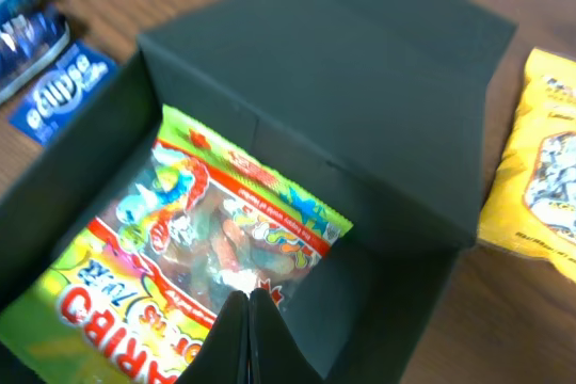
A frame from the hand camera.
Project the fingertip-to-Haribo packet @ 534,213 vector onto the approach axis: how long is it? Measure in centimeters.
12.9 cm
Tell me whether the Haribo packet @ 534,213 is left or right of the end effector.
Right
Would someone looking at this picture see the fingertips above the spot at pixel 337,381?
Yes
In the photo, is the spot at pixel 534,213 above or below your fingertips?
Above
